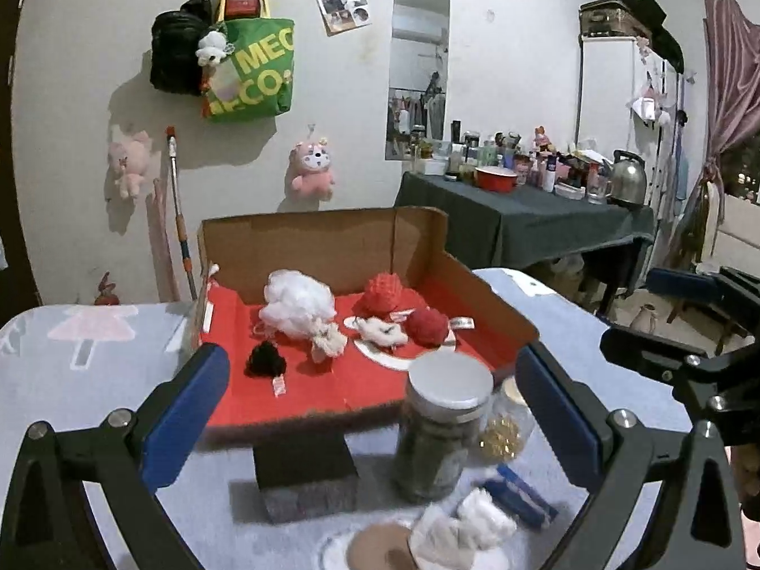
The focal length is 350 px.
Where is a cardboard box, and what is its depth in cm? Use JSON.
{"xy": [340, 247], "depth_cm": 51.2}
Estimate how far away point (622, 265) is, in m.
1.506
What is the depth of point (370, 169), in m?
1.509
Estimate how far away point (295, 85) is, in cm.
126.7
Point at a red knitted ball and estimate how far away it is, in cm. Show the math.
Pixel: (428, 326)
Edges: (420, 343), (433, 309)
Apparent size = √((433 - 420)² + (343 - 309)²) = 36 px
Physical size ≈ 4.8 cm
Distance from the camera = focal length × physical size / apparent size = 350 × 4.8 / 36 = 46.7 cm
